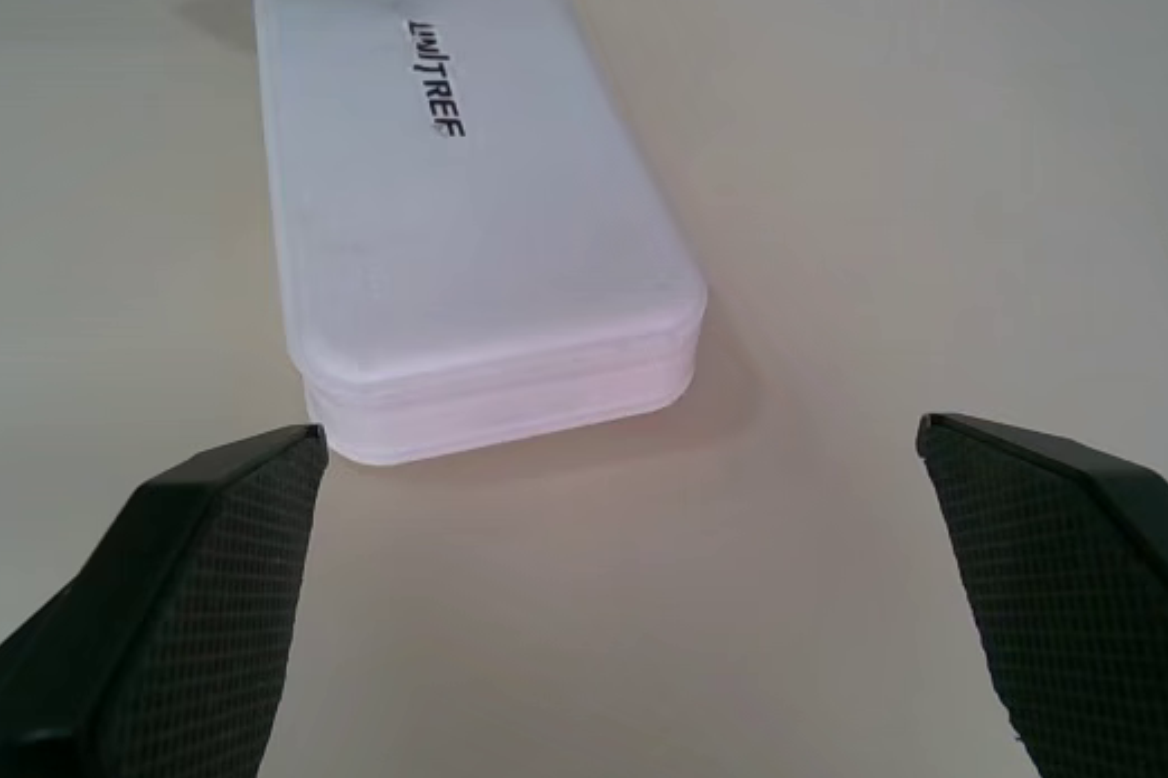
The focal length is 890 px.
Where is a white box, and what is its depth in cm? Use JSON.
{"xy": [491, 282], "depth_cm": 15.1}
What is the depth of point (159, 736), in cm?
6.1
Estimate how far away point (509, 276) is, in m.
0.152
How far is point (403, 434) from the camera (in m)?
0.153
